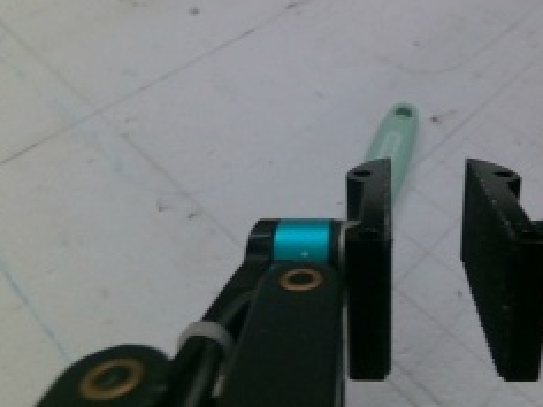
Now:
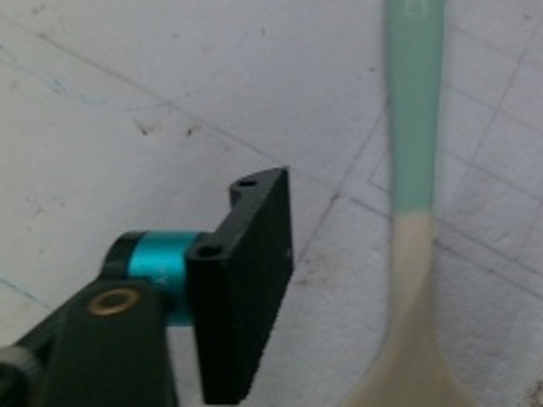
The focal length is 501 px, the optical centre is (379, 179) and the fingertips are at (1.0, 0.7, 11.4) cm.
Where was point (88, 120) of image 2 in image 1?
[126, 192]
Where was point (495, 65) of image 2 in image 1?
[436, 220]
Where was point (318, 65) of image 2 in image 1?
[300, 191]
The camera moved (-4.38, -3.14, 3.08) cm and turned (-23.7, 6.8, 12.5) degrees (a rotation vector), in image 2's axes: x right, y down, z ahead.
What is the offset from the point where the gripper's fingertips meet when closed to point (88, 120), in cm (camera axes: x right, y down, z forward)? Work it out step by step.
Same point in image 1: (126, 192)
Lens distortion: small
Without the rotation = (126, 192) rotated by (23.7, -6.8, -12.5) degrees = (15, 41)
Disparity in y = 41 - 120 = -79 px
Pixels from centre = 41 - 179 = -138 px
Depth = (focal length * move down - pixels from centre * move ahead) / disparity = (501 * (-3.14) - (-138) * 3.08) / (-79) = (-1573.14 - (-425.04)) / (-79) = -1148.1 / (-79) = 14.5 cm
Right of the camera = (x - centre x) * depth / focal length = (88 - 379) * 14.5 / 501 = -8.4 cm
Down from the camera = (y - centre y) * depth / focal length = (120 - 179) * 14.5 / 501 = -1.7 cm
Offset = (right, down, depth) - fingertips = (-8.4, -1.7, 14.5) - (1.0, 0.7, 11.4) = (-9.4, -2.4, 3.1) cm
Would closing now pinch that exact spot? no
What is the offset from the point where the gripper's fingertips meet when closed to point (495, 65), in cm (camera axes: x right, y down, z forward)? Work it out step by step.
Same point in image 1: (436, 220)
Lens distortion: small
Without the rotation = (436, 220) rotated by (23.7, -6.8, -12.5) degrees = (362, 1)
Disparity in x = 362 - 495 = -133 px
Pixels from centre = 362 - 379 = -17 px
Depth = (focal length * move right - pixels from centre * move ahead) / disparity = (501 * (-4.38) - (-17) * 3.08) / (-133) = (-2194.38 - (-52.36)) / (-133) = -2142.02 / (-133) = 16.1 cm
Right of the camera = (x - centre x) * depth / focal length = (495 - 379) * 16.1 / 501 = 3.7 cm
Down from the camera = (y - centre y) * depth / focal length = (65 - 179) * 16.1 / 501 = -3.7 cm
Offset = (right, down, depth) - fingertips = (3.7, -3.7, 16.1) - (1.0, 0.7, 11.4) = (2.7, -4.4, 4.7) cm
Would closing now pinch that exact spot? no
